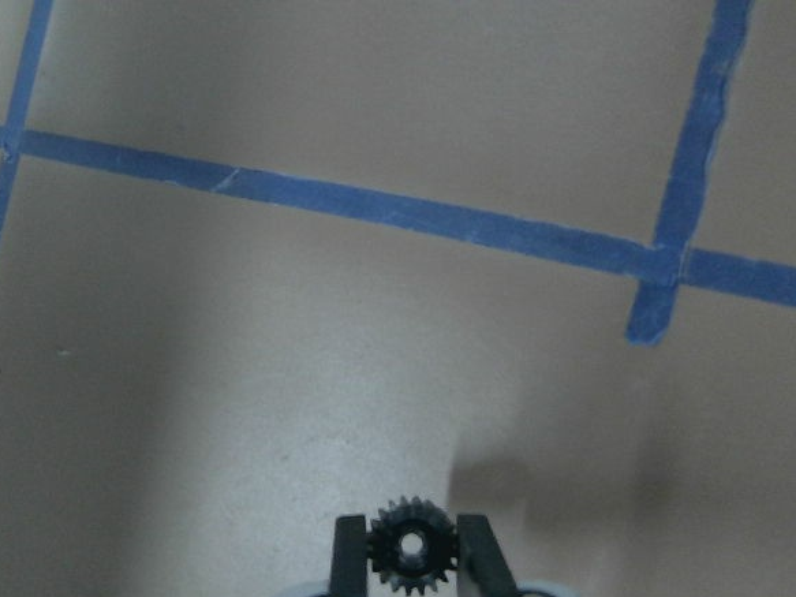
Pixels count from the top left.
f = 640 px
Depth estimate for the bearing gear, please. -> 6.4 inches
